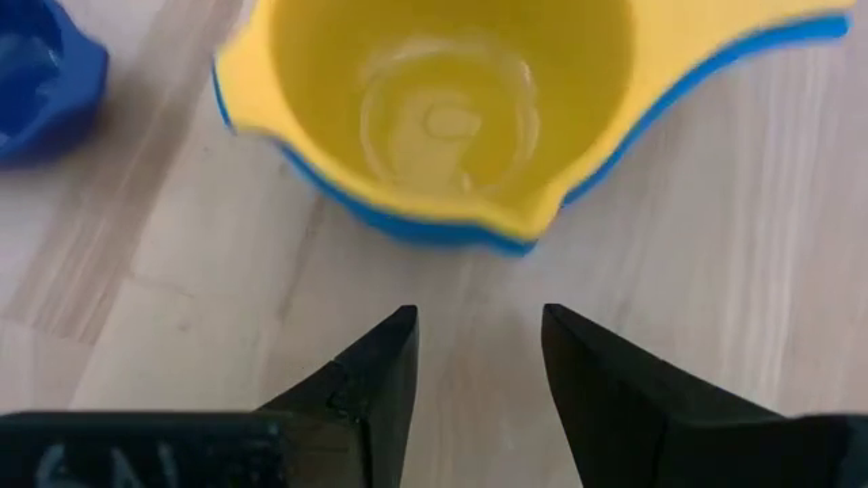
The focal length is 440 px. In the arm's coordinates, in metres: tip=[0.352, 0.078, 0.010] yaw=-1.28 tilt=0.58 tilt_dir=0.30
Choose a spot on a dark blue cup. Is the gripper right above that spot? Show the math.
Dark blue cup: pixel (68, 90)
Spot straight below the gripper: (474, 324)
Gap right in the picture ≈ -0.102 m
Gap up in the picture ≈ 0.056 m
Picture right, in the arm's axes = (cos(yaw), sin(yaw)) = (cos(-1.28), sin(-1.28)) = (0.287, -0.958)
Picture up, in the arm's axes = (-sin(yaw), cos(yaw)) = (0.958, 0.287)
Move = gap right * picture right + gap up * picture up = -0.102 * (0.287, -0.958) + 0.056 * (0.958, 0.287) = (0.024, 0.114) m
New position = tip + move = (0.352, 0.078) + (0.024, 0.114) = (0.376, 0.192) m
Length of the move = sqrt(0.024^2 + 0.114^2) = 0.116 m
Lined up (within 0.02 m)? 0.116 >= 0.02, so no
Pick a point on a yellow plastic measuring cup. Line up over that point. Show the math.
Yellow plastic measuring cup: pixel (453, 109)
Spot straight below the gripper: (474, 324)
Gap right in the picture ≈ -0.006 m
Gap up in the picture ≈ 0.062 m
Picture right, in the arm's axes = (cos(yaw), sin(yaw)) = (cos(-1.28), sin(-1.28)) = (0.287, -0.958)
Picture up, in the arm's axes = (-sin(yaw), cos(yaw)) = (0.958, 0.287)
Move = gap right * picture right + gap up * picture up = -0.006 * (0.287, -0.958) + 0.062 * (0.958, 0.287) = (0.058, 0.024) m
New position = tip + move = (0.352, 0.078) + (0.058, 0.024) = (0.410, 0.102) m
Length of the move = sqrt(0.058^2 + 0.024^2) = 0.063 m
Already lined up (within 0.02 m)? 0.063 >= 0.02, so no
